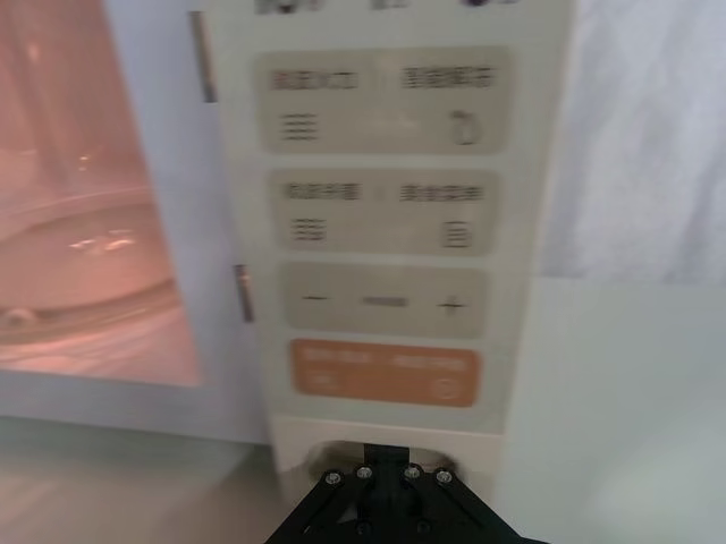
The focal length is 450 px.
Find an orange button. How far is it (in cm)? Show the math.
Pixel: (437, 376)
Endpoints: (292, 366), (479, 379)
Size in pixels = sqrt((479 - 292)^2 + (379 - 366)^2) = 187 px
Physical size ≈ 5.8 cm
Distance = focal length * physical size / size in pixels = 450 * 5.8 / 187 = 14.0 cm
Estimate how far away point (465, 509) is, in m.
0.126
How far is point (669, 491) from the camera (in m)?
0.197
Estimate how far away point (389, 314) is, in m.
0.127
